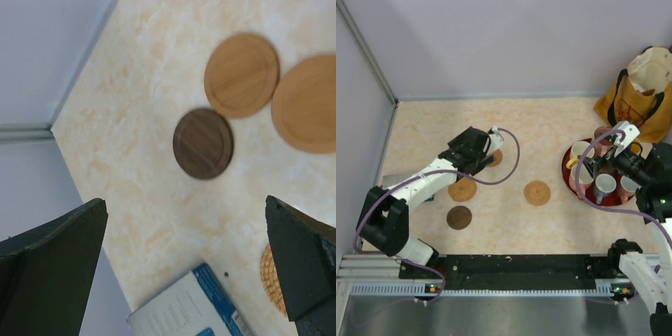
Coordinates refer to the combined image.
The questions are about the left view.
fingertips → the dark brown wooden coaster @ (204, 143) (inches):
7.7
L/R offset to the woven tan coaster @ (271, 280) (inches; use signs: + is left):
-3.9
